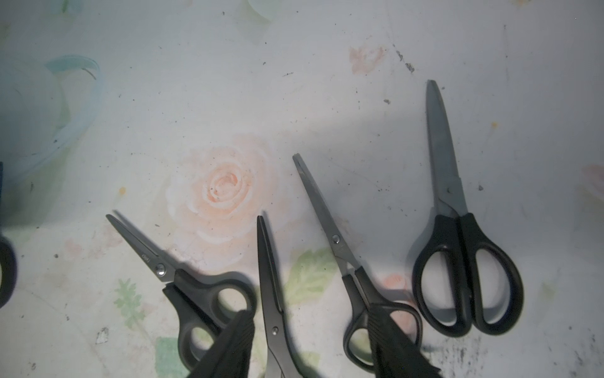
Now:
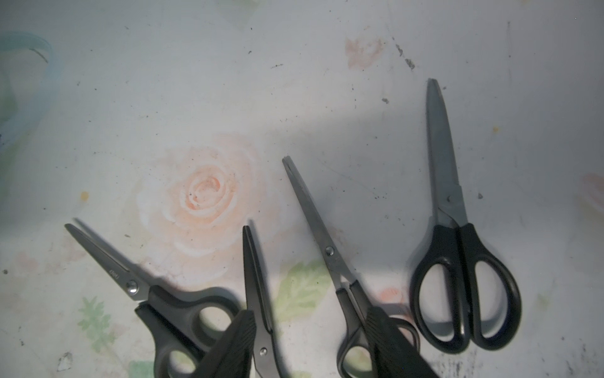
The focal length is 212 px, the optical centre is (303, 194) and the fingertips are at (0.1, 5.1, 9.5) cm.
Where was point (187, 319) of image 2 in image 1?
[207, 299]
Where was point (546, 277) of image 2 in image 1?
[550, 265]
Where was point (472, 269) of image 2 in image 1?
[473, 257]
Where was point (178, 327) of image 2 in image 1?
[200, 306]
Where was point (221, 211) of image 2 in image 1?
[238, 203]
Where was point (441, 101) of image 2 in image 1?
[440, 100]
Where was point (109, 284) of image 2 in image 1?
[141, 267]
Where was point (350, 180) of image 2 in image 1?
[355, 174]
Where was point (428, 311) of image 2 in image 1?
[431, 297]
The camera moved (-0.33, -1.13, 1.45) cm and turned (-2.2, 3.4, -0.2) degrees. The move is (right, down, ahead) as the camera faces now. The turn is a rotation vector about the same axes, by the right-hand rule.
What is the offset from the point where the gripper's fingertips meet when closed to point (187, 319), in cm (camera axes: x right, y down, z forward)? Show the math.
Same point in image 1: (207, 299)
Lens distortion: small
Without the rotation = (207, 299) rotated by (2.2, -3.4, 0.2) degrees = (193, 292)
Shift in y = 292 − 319 = -27 px
Pixels from centre = 292 − 194 = 98 px
Depth = (focal length × move down − pixels from centre × move ahead) / shift = (212 × (-1.13) − 98 × 1.45) / (-27) = (-239.56 − 142.1) / (-27) = -381.66 / (-27) = 14.1 cm
Right of the camera ≈ -7.7 cm
Down from the camera ≈ 7.8 cm
Offset = (right, down, depth) − fingertips = (-7.7, 7.8, 14.1) − (0.1, 5.1, 9.5) = (-7.8, 2.7, 4.6) cm
Between the fingers? no
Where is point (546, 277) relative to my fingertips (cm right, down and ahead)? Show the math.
Same point in image 1: (550, 265)
Lens distortion: small
Without the rotation = (550, 265) rotated by (2.2, -3.4, 0.2) degrees = (519, 253)
Shift in x = 519 − 546 = -27 px
Pixels from centre = 519 − 303 = 216 px
Depth = (focal length × move right − pixels from centre × move ahead) / shift = (212 × (-0.33) − 216 × 1.45) / (-27) = (-69.96 − 313.2) / (-27) = -383.16 / (-27) = 14.2 cm
Right of the camera ≈ 16.4 cm
Down from the camera ≈ 5.2 cm
Offset = (right, down, depth) − fingertips = (16.4, 5.2, 14.2) − (0.1, 5.1, 9.5) = (16.3, 0.1, 4.7) cm
Between the fingers? no
